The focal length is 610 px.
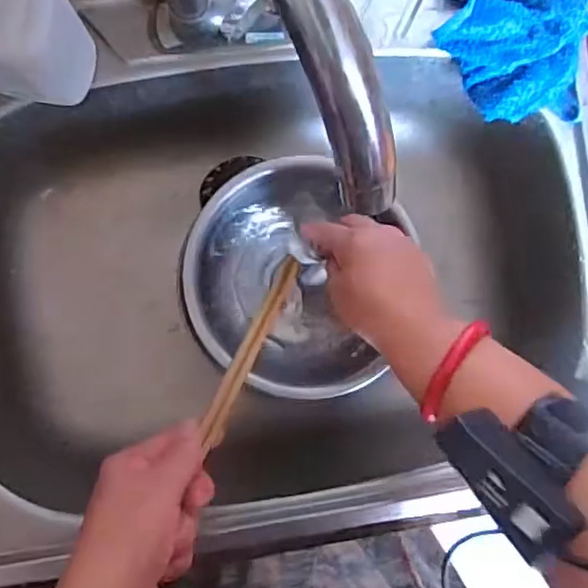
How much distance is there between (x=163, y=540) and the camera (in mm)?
345

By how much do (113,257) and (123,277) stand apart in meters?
0.022

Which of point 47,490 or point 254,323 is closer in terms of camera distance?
point 254,323

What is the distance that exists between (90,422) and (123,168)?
9.31 inches

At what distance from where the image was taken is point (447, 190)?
575mm

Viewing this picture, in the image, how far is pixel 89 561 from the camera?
1.067 feet

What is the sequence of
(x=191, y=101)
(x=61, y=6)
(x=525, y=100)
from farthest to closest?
(x=191, y=101) > (x=525, y=100) > (x=61, y=6)

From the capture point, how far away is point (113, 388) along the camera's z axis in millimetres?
581

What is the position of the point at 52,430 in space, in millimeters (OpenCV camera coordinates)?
(-215, 120, 549)

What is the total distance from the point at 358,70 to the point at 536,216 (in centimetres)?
35.0

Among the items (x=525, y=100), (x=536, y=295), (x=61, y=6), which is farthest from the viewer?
(x=536, y=295)

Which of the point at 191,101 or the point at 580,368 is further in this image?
the point at 191,101

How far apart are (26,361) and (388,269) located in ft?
1.105

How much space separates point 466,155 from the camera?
543mm

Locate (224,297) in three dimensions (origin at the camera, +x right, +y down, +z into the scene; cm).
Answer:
(-5.7, 0.2, 49.2)

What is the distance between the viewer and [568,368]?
1.547ft

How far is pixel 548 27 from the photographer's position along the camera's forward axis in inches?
16.75

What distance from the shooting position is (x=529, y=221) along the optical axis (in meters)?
0.503

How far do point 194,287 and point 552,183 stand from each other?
290mm

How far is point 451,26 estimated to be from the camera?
1.387ft

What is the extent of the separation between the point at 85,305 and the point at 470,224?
1.200 ft

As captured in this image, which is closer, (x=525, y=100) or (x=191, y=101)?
(x=525, y=100)

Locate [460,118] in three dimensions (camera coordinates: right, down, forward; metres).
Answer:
(0.146, -0.157, 0.528)
